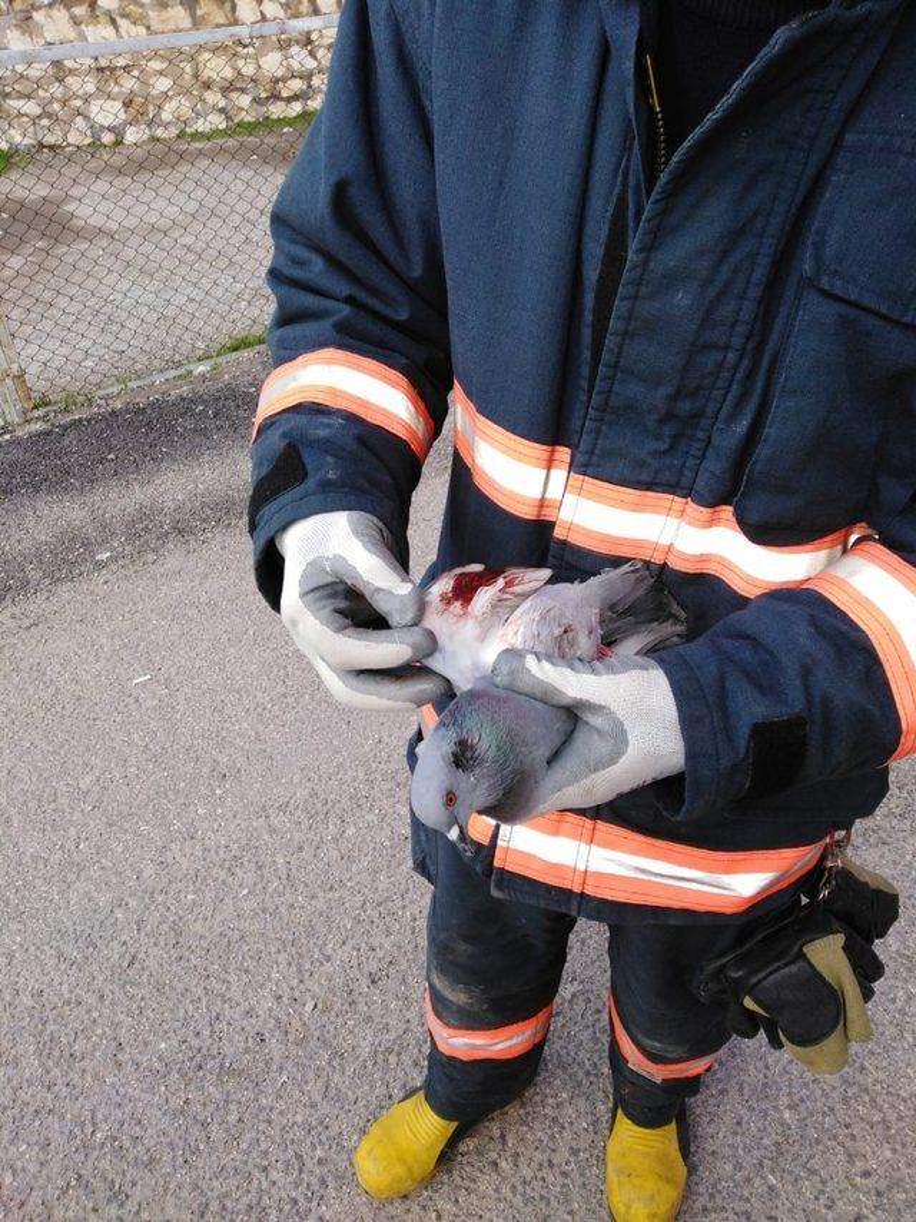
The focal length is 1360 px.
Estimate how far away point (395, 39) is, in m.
0.943
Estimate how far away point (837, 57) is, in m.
0.796
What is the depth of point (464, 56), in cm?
89.0
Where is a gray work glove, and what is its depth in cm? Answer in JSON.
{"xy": [357, 611], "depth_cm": 97.4}
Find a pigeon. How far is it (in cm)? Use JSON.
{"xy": [508, 721], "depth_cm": 86.0}
